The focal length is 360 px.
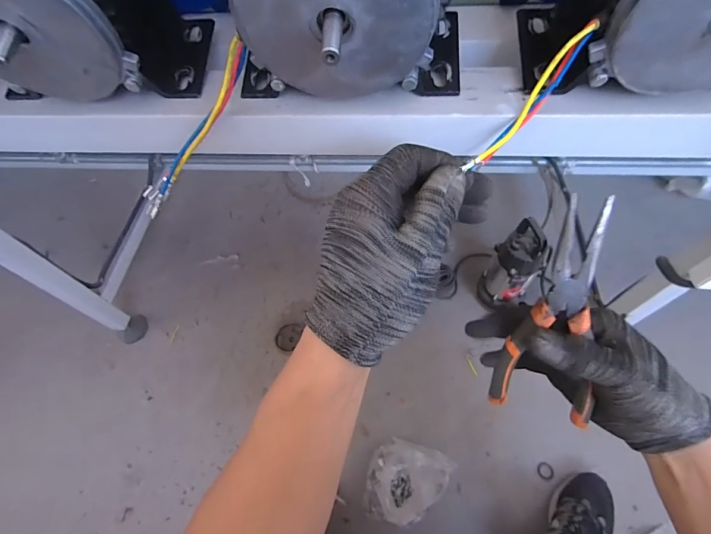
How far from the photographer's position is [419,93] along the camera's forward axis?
0.276 m

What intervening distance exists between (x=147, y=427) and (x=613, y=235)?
1458 millimetres

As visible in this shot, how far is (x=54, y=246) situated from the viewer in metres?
1.143

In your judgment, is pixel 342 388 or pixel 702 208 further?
pixel 702 208

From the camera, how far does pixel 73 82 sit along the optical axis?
0.870 ft

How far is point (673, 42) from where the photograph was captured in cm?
21.0

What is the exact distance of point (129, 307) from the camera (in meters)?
0.952

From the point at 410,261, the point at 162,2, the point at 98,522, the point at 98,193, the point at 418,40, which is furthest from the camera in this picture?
the point at 98,193

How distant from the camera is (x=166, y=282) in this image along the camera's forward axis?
3.339 ft

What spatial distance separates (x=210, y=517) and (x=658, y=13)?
408 millimetres

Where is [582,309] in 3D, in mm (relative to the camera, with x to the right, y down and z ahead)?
(170, 31, 265)

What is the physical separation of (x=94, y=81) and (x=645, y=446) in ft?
1.650

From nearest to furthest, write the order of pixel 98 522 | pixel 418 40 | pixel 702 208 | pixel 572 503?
pixel 418 40
pixel 572 503
pixel 98 522
pixel 702 208

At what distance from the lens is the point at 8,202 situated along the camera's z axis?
102.4 centimetres

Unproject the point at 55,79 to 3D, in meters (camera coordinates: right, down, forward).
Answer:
(-0.223, -0.139, 0.265)

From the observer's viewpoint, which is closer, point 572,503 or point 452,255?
point 572,503

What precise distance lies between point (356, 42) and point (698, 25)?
193 millimetres

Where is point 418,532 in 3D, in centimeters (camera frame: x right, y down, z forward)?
(12.7, 53.2, 71.3)

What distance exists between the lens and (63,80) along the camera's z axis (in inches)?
10.36

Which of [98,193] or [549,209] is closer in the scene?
[549,209]

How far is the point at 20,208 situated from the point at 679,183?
197.9 cm

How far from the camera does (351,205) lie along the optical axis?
0.664 ft

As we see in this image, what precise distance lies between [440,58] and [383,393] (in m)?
0.775
